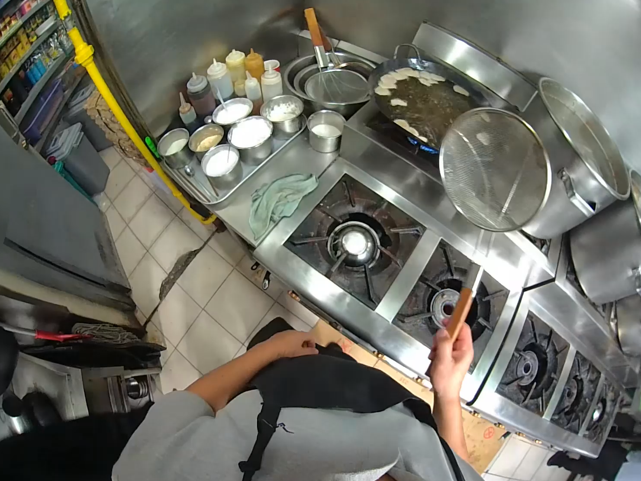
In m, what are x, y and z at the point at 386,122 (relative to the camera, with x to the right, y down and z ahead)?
(0.180, -0.328, 0.677)

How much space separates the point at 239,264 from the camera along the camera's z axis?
4.726ft

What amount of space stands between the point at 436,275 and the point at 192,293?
1.275 meters

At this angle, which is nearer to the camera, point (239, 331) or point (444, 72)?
point (444, 72)

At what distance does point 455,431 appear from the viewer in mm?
316

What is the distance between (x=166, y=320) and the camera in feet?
4.349

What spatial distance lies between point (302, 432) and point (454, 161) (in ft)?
1.434

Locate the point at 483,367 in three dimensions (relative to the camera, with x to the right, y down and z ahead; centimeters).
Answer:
(46.8, 37.7, 60.8)

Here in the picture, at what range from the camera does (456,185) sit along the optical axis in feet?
1.316

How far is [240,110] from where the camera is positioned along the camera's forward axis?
30.50 inches

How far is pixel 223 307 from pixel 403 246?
1.053 m

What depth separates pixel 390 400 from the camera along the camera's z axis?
0.286 meters

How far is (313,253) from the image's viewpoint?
71.8 cm

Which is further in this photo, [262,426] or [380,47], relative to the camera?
[380,47]

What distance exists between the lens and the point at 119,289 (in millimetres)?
1243

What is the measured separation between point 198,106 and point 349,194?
0.575 metres

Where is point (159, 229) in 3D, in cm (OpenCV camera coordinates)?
(-103.4, -6.3, 147.9)

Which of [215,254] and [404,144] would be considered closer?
[404,144]

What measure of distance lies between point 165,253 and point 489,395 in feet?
5.712

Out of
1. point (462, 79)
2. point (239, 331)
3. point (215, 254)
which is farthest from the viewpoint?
point (215, 254)

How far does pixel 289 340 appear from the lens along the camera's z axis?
1.824ft

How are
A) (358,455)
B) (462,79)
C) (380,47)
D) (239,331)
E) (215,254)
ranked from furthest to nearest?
(215,254) → (239,331) → (380,47) → (462,79) → (358,455)

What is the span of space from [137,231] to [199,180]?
1128 mm
